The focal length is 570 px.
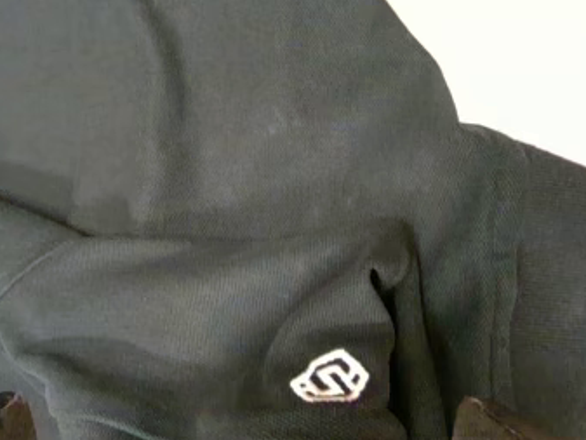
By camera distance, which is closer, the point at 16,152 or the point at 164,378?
the point at 164,378

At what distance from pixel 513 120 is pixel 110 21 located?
0.16 meters

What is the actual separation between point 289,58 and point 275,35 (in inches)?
0.40

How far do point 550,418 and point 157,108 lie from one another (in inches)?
6.91

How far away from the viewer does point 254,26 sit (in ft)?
0.69

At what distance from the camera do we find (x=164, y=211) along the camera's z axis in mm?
220

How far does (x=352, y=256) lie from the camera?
187mm

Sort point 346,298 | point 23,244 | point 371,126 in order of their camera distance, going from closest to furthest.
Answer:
point 346,298 < point 371,126 < point 23,244

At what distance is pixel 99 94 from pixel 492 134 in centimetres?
15.1

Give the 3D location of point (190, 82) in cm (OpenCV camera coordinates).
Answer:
(-4.0, -5.3, 21.6)

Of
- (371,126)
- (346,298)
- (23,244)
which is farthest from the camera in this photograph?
(23,244)

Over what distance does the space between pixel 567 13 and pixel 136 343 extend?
7.01 inches

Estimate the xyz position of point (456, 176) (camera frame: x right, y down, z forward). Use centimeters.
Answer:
(5.2, -1.4, 18.7)

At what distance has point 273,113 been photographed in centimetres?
20.8

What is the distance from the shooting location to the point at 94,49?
0.23 meters

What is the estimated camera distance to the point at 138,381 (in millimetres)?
186

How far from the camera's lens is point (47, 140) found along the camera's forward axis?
0.23 m

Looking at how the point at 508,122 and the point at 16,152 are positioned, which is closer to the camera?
the point at 508,122

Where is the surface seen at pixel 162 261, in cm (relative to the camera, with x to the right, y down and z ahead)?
(-4.9, 1.6, 20.7)

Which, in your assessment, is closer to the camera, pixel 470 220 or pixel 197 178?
pixel 470 220

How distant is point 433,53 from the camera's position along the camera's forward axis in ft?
0.64

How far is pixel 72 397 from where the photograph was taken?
0.18m

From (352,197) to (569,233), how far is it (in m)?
0.07
